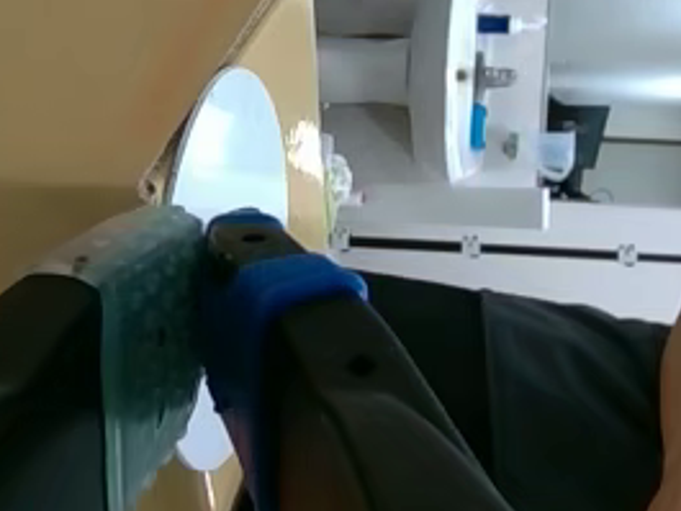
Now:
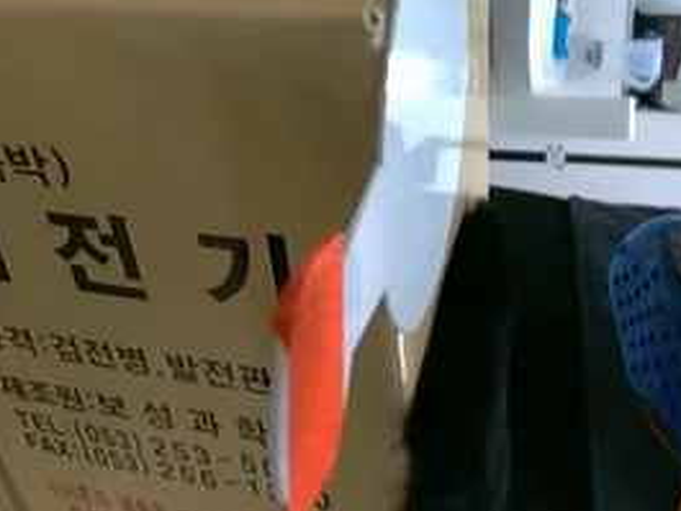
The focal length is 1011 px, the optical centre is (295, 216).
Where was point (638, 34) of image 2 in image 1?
[553, 126]
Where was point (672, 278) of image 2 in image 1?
on the gripper
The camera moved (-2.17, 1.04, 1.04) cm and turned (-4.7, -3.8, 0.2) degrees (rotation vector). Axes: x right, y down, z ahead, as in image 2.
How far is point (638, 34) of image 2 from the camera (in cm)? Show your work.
Match in image 1: (553, 126)
Lens distortion: small
Without the rotation = (553, 126) rotated by (4.7, 3.8, -0.2) degrees = (629, 38)
Parallax in x = 629 - 638 = -9 px, too small to triangulate
Depth ≈ 241.5 cm
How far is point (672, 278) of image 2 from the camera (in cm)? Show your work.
Match in image 1: it moves with the camera, so can't triangulate
Depth ≈ 10.0 cm
